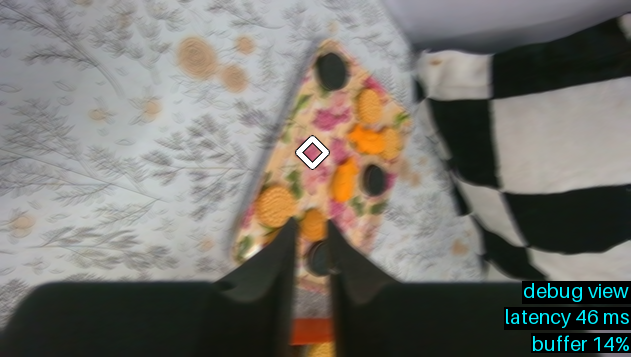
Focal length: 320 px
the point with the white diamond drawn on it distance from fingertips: 0.26 m
